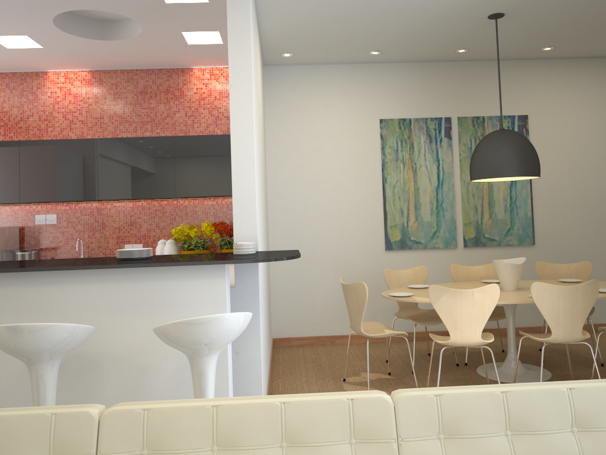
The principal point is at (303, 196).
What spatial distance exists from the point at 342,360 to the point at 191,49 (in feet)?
11.5

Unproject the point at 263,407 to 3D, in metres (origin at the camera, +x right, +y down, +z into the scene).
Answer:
(-0.11, 0.56, 1.40)

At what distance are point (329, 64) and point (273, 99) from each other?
76 cm

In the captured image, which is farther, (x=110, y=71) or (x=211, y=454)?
(x=110, y=71)

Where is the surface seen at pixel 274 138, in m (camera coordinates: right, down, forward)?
(-0.33, -0.66, 5.98)

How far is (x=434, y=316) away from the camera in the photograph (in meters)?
5.01

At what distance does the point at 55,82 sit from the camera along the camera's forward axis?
19.4ft

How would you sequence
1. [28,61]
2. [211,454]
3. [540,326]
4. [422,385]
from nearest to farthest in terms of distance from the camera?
[211,454], [422,385], [28,61], [540,326]

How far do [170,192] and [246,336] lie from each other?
2.56m

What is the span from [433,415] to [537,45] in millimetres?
5281

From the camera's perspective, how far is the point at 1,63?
560 centimetres

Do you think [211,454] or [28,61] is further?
[28,61]

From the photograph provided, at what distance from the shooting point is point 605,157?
6109mm

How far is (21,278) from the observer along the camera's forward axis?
9.08 ft

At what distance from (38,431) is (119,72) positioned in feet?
17.0

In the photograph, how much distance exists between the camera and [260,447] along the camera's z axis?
4.49 ft

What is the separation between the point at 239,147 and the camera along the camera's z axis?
3470mm

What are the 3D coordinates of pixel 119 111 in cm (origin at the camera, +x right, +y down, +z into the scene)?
(-207, -96, 593)

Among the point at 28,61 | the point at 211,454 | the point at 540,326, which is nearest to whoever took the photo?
the point at 211,454

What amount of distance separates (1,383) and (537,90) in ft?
19.4

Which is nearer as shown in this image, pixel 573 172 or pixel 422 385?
pixel 422 385

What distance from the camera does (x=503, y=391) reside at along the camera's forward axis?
1426 millimetres

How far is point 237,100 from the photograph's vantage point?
348 centimetres
